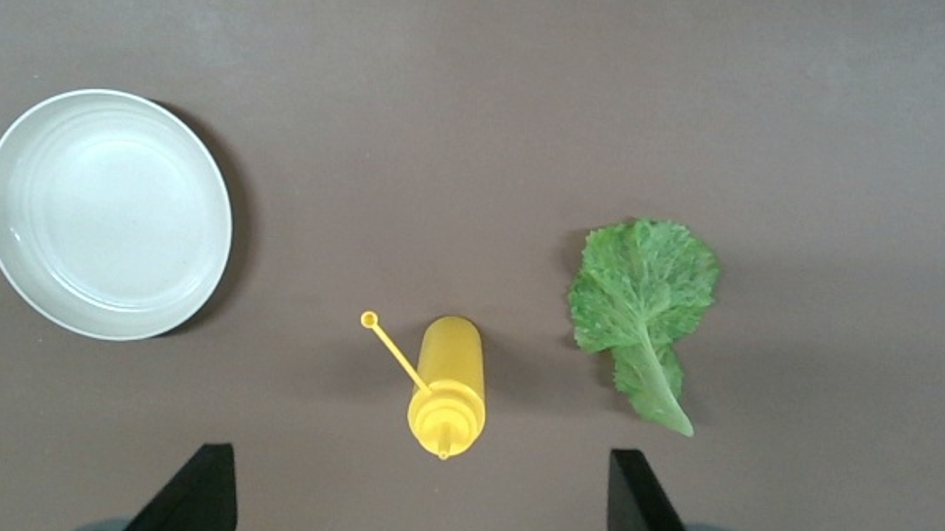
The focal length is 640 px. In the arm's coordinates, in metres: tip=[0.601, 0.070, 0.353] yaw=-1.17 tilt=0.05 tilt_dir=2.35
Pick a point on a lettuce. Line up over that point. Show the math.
Lettuce: pixel (642, 304)
Where the gripper would land: (471, 245)
Gap right in the image: about 0.134 m
Gap up in the image: about -0.044 m
Image right, in the arm's axes = (cos(yaw), sin(yaw)) = (cos(-1.17), sin(-1.17)) = (0.390, -0.921)
Image up, in the arm's axes = (-sin(yaw), cos(yaw)) = (0.921, 0.390)
Move = gap right * image right + gap up * image up = 0.134 * (0.390, -0.921) + (-0.044) * (0.921, 0.390) = (0.012, -0.141) m
Target = tip + move = (0.601, 0.070) + (0.012, -0.141) = (0.613, -0.071) m
Distance to move = sqrt(0.012^2 + (-0.141)^2) = 0.142 m
Lined up before moving (within 0.02 m)? 0.142 >= 0.02, so no
